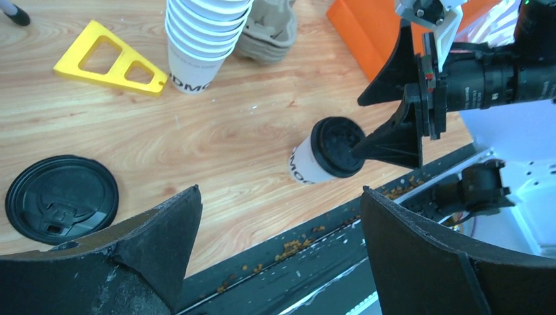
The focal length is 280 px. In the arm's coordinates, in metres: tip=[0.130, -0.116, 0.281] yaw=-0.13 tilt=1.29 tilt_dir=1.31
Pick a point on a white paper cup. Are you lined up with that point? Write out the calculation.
White paper cup: pixel (193, 69)
Spot straight below the gripper: (198, 240)
Offset right in the picture: about -0.042 m
Offset up in the picture: about 0.209 m
Picture right, in the arm's axes = (cos(yaw), sin(yaw)) = (cos(-0.13), sin(-0.13)) = (0.992, -0.130)
Picture up, in the arm's axes = (-sin(yaw), cos(yaw)) = (0.130, 0.992)
Move = offset right * picture right + offset up * picture up = -0.042 * (0.992, -0.130) + 0.209 * (0.130, 0.992) = (-0.014, 0.213) m
Goal = tip + move = (0.130, -0.116) + (-0.014, 0.213) = (0.116, 0.097) m
Length of the move = sqrt((-0.014)^2 + 0.213^2) = 0.213 m
Lined up (within 0.02 m)? 0.213 >= 0.02, so no
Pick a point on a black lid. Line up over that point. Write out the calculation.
Black lid: pixel (336, 134)
Spot straight below the gripper: (198, 240)
Offset right in the picture: about 0.153 m
Offset up in the picture: about 0.138 m
Picture right, in the arm's axes = (cos(yaw), sin(yaw)) = (cos(-0.13), sin(-0.13)) = (0.992, -0.130)
Picture up, in the arm's axes = (-sin(yaw), cos(yaw)) = (0.130, 0.992)
Move = offset right * picture right + offset up * picture up = 0.153 * (0.992, -0.130) + 0.138 * (0.130, 0.992) = (0.170, 0.117) m
Goal = tip + move = (0.130, -0.116) + (0.170, 0.117) = (0.300, 0.001) m
Length of the move = sqrt(0.170^2 + 0.117^2) = 0.206 m
Lined up before moving (within 0.02 m)? 0.206 >= 0.02, so no
